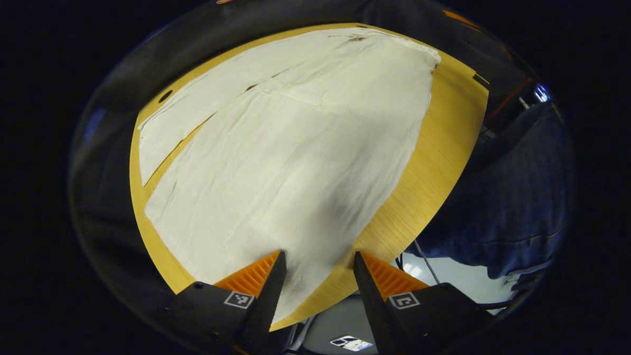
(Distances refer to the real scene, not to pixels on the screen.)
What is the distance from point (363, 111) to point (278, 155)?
0.369 ft

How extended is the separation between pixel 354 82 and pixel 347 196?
180 mm

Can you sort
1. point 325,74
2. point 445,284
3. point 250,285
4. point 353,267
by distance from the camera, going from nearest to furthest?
point 445,284
point 250,285
point 353,267
point 325,74

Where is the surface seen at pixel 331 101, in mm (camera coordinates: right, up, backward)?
(18, 106, -188)

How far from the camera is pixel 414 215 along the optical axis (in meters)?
0.145

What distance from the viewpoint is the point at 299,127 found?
177mm

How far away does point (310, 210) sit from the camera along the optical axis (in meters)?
0.150

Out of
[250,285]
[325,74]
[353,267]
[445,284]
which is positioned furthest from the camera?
[325,74]

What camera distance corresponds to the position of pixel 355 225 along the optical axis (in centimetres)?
14.6

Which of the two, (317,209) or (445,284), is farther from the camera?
(317,209)

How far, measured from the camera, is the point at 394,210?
0.485 ft

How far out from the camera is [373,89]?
0.192 meters

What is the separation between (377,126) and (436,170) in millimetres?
87

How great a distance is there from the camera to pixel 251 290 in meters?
0.077

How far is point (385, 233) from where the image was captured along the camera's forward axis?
0.142 metres

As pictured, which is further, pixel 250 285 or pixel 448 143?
pixel 448 143

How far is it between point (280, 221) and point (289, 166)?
59 mm

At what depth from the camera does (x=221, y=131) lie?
18.5cm

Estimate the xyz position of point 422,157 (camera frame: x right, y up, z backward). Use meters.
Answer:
(0.119, 0.027, -0.161)

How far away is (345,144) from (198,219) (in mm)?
185

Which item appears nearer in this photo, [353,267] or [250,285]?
[250,285]

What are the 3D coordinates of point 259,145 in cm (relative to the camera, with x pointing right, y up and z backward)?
(-6.1, 3.9, -17.3)

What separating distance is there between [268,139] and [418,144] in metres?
0.169
